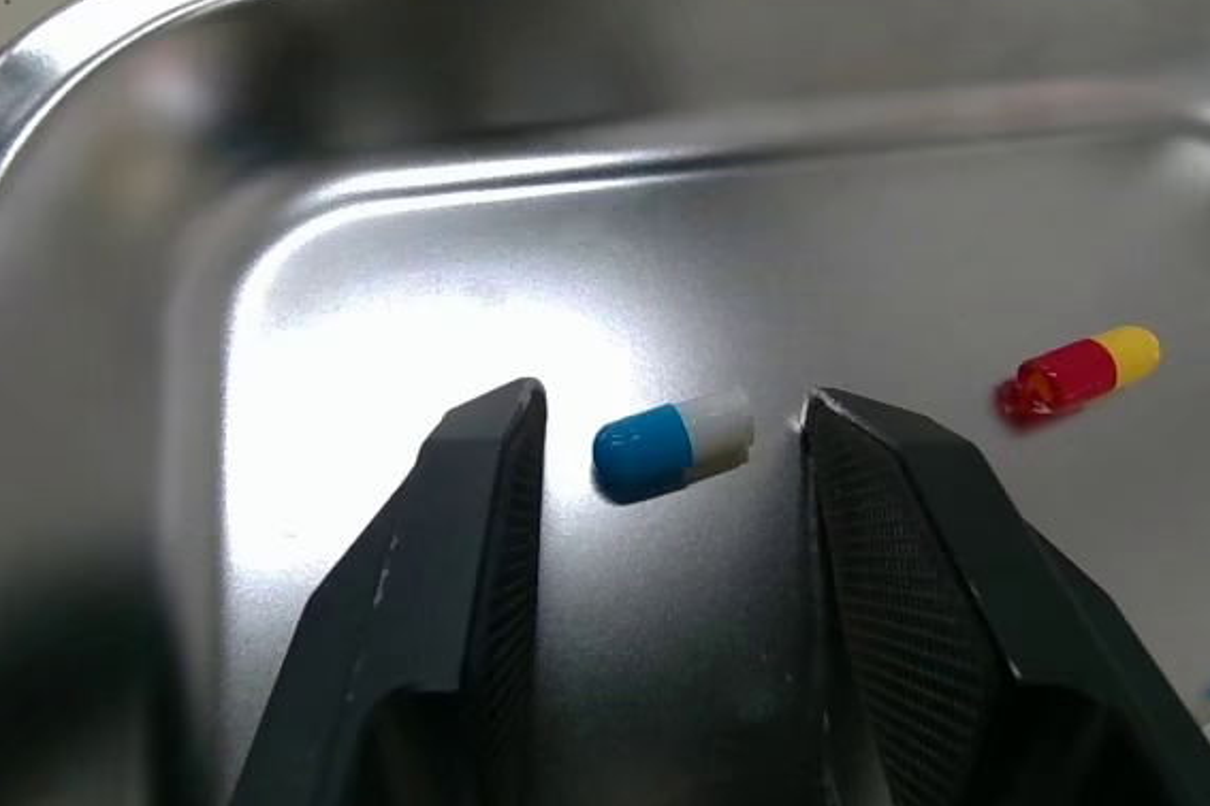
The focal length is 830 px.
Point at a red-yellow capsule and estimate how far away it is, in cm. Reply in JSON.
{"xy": [1085, 367], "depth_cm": 10.7}
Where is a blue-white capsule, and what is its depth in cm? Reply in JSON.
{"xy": [671, 440], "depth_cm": 10.2}
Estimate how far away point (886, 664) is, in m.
0.074
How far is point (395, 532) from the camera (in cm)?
6.8
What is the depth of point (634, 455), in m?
0.100
